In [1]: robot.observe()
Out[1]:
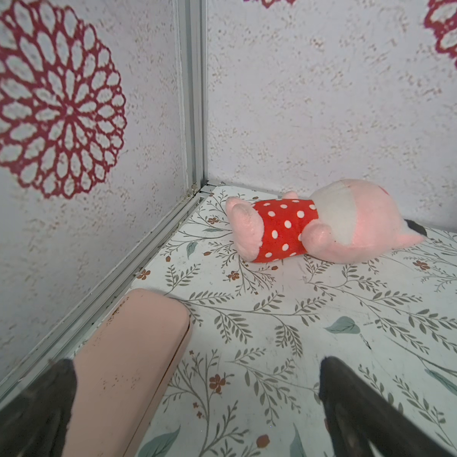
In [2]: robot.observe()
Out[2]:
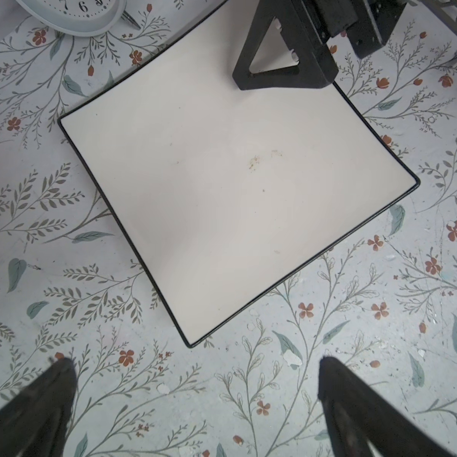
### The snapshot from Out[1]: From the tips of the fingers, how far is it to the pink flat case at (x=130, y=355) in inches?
4.9 inches

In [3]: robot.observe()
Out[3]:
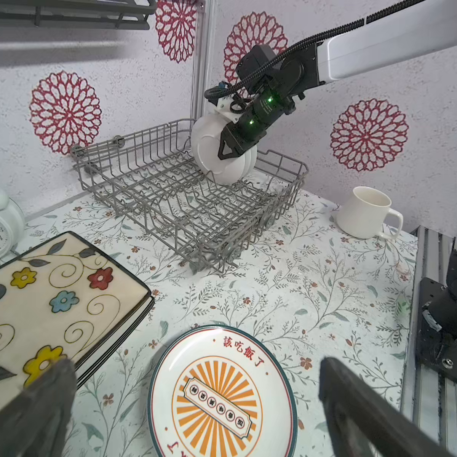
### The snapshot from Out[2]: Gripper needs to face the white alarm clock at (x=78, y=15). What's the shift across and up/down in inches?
left by 4.4 inches, up by 5.8 inches

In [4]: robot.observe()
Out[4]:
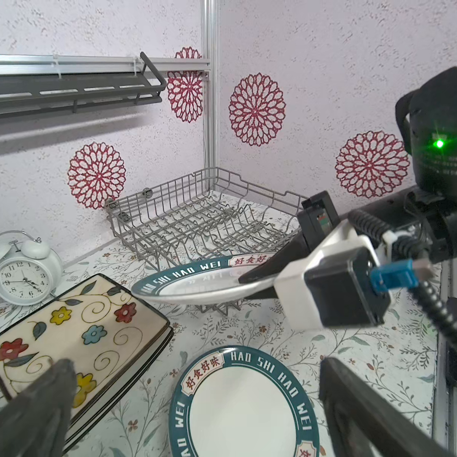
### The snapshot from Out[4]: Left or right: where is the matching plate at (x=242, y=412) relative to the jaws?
right

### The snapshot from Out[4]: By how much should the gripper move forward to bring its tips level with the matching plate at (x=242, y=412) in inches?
5.5 inches

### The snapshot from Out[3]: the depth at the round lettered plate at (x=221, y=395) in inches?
12.9 inches

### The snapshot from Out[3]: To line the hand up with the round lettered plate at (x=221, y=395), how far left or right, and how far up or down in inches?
right by 1.1 inches, down by 9.5 inches

